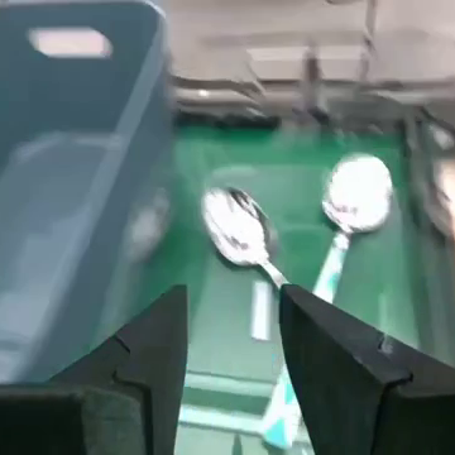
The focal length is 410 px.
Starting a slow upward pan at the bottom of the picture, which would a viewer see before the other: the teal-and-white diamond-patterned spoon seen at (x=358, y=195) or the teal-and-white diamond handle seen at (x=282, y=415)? the teal-and-white diamond handle
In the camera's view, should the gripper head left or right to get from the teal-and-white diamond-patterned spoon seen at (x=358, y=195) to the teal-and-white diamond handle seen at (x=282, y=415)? left
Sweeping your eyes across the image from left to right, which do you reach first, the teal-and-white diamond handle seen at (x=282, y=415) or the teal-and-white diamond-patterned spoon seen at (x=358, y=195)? the teal-and-white diamond handle
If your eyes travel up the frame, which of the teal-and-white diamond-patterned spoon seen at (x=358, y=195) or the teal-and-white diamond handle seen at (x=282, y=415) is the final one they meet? the teal-and-white diamond-patterned spoon
